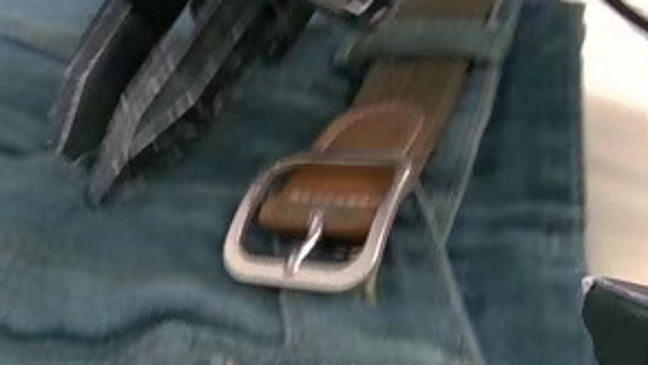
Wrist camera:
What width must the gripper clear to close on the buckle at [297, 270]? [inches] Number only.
1.7

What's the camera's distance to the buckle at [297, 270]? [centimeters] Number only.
22.1

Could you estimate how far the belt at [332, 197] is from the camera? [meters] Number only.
0.236

